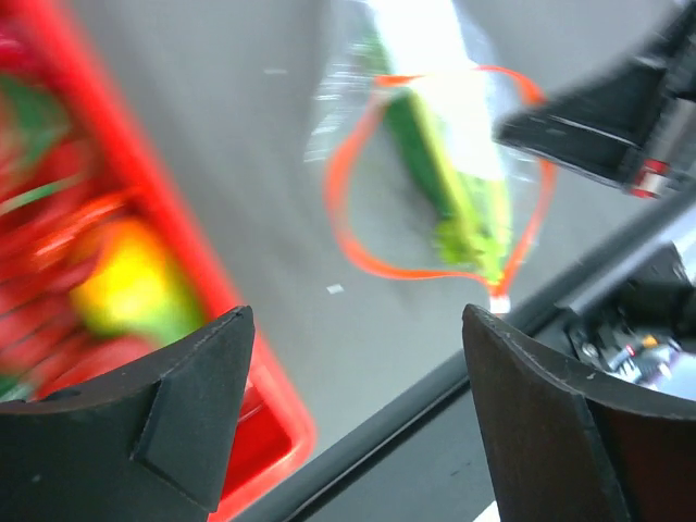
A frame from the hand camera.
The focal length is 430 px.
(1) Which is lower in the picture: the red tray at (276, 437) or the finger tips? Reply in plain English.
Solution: The red tray at (276, 437) is lower in the picture.
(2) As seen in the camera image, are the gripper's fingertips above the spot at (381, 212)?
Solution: No.
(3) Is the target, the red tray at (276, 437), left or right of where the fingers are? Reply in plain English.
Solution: Should be left.
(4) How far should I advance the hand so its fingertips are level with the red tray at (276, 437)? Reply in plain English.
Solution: About 12mm, forward only.
